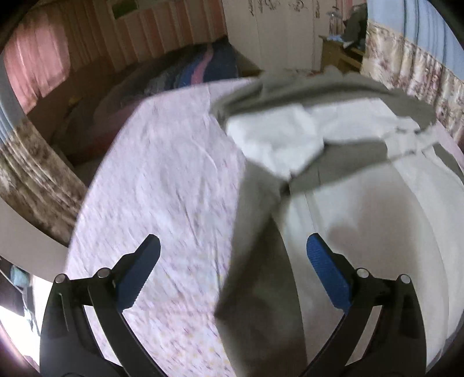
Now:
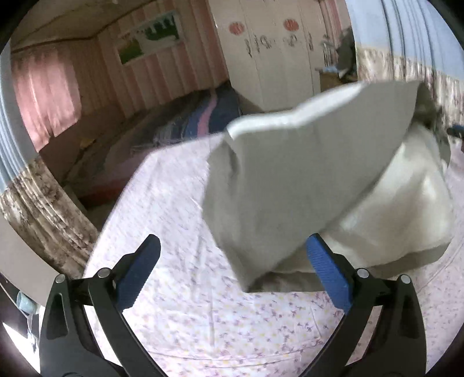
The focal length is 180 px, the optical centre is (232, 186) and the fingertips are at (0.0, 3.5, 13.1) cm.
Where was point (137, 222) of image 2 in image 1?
[133, 166]
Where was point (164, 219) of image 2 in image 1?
[163, 161]
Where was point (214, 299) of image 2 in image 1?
[219, 244]
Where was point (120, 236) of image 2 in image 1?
[114, 183]
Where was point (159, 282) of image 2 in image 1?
[158, 227]
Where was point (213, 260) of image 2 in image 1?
[217, 202]
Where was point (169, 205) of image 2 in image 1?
[168, 146]
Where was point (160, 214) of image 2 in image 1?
[158, 156]
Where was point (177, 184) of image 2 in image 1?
[176, 127]
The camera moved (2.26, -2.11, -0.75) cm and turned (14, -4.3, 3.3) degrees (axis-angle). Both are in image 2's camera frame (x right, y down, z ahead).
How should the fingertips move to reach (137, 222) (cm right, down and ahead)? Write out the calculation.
In image 1: (133, 166)
Lens distortion: significant, but it mostly cancels in the depth
With the camera's turn undone = (133, 166) rotated by (-14, 4.3, -3.3) degrees = (150, 215)
Parallax in x = 150 - 137 = 13 px
Pixels from centre = 150 - 232 = -82 px
Depth = (focal length × move right - pixels from centre × move ahead) / parallax = (180 × 2.26 - (-82) × (-0.75)) / 13 = (406.8 - 61.5) / 13 = 345.3 / 13 = 26.6 cm
Right of the camera ≈ -15.8 cm
Down from the camera ≈ 6.1 cm
Offset = (right, down, depth) - fingertips = (-15.8, 6.1, 26.6) - (0.0, 3.5, 13.1) = (-15.8, 2.6, 13.5) cm
Between the fingers? no
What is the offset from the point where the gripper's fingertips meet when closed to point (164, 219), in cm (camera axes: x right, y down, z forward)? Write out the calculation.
In image 1: (163, 161)
Lens distortion: small
With the camera's turn undone = (163, 161) rotated by (-14, 4.3, -3.3) degrees = (178, 209)
Parallax in x = 178 - 164 = 14 px
Pixels from centre = 178 - 232 = -54 px
Depth = (focal length × move right - pixels from centre × move ahead) / parallax = (180 × 2.26 - (-54) × (-0.75)) / 14 = (406.8 - 40.5) / 14 = 366.3 / 14 = 26.2 cm
Right of the camera ≈ -10.5 cm
Down from the camera ≈ 5.2 cm
Offset = (right, down, depth) - fingertips = (-10.5, 5.2, 26.2) - (0.0, 3.5, 13.1) = (-10.5, 1.7, 13.1) cm
Between the fingers? no
